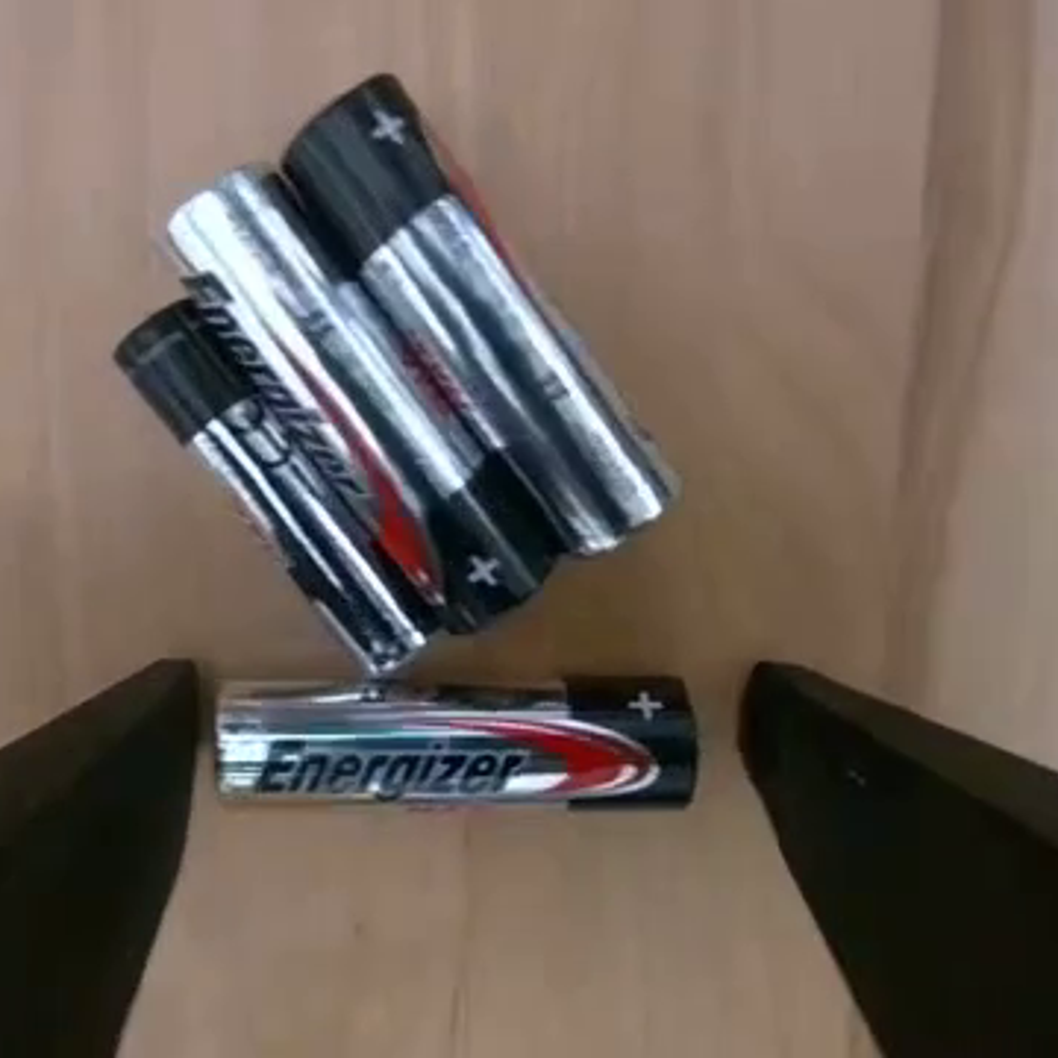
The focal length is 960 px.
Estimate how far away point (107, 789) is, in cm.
7.8
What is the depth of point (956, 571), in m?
0.10
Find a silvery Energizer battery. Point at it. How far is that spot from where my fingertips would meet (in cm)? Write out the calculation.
Where the fingertips would meet: pixel (498, 704), depth ≈ 11.0 cm
Silvery Energizer battery: pixel (448, 771), depth ≈ 9.4 cm
Ahead = object depth - fingertip depth = 9.4 - 11.0 = -1.6 cm
Right of the fingertips ≈ -0.6 cm
Down from the fingertips ≈ 0.4 cm
Distance = √(ahead² + right² + down²) = √((-1.6)² + (-0.6)² + 0.4²) = 1.8 cm
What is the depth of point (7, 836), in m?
0.07
